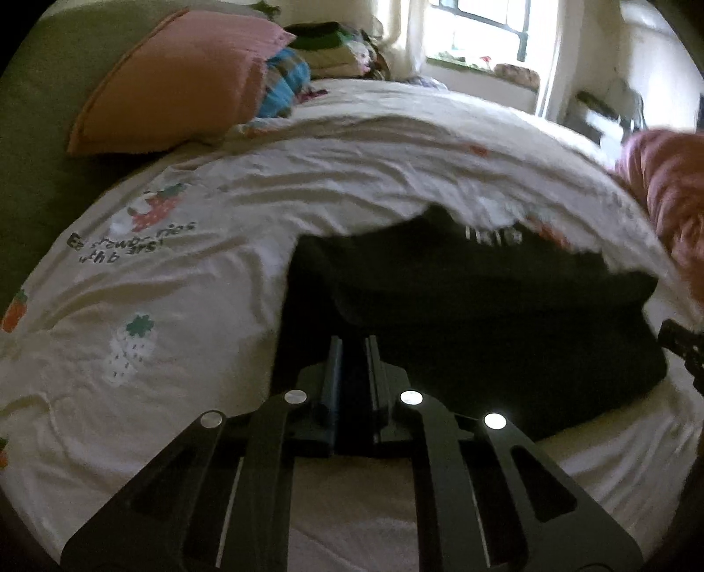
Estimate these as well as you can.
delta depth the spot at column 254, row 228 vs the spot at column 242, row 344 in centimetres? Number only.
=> 9.1
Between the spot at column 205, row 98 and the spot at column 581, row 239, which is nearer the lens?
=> spot at column 581, row 239
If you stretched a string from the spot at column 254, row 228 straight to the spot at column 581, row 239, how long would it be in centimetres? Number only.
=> 47.9
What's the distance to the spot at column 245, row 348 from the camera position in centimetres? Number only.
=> 19.3
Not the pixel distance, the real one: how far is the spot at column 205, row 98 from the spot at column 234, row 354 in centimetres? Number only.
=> 48.9
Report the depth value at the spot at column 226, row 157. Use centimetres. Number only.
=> 41.6
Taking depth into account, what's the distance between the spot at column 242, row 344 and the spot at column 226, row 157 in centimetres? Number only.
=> 37.7
